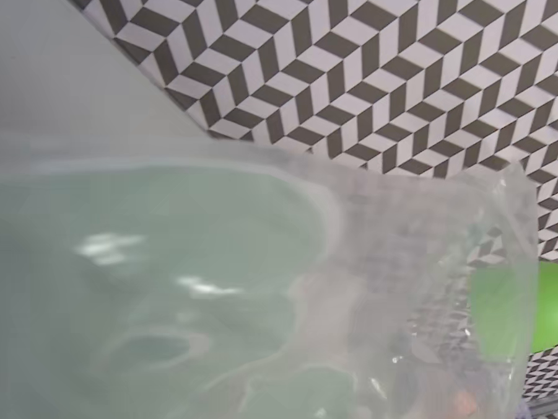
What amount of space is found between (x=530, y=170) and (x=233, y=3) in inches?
13.37

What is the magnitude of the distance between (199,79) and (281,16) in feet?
0.311

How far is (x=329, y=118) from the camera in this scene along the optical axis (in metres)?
0.440

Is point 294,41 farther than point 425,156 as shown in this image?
No

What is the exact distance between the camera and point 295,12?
381 millimetres

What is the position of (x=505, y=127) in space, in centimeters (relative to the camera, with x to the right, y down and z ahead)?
(23.6, -8.0, 41.6)

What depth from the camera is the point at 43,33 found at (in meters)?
0.374

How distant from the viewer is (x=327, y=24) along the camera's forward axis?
38.2 centimetres

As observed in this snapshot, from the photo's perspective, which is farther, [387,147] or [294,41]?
[387,147]

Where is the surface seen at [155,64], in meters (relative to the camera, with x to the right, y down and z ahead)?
(-0.102, -0.114, 0.428)

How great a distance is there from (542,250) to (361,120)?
32.3 centimetres

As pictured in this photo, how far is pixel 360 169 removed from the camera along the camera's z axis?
18.46 inches

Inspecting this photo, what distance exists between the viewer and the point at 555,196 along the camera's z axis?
46.3cm

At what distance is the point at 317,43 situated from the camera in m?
0.394

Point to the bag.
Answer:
(119, 379)

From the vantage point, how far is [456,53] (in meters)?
0.378

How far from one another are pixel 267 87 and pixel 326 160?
0.092 m
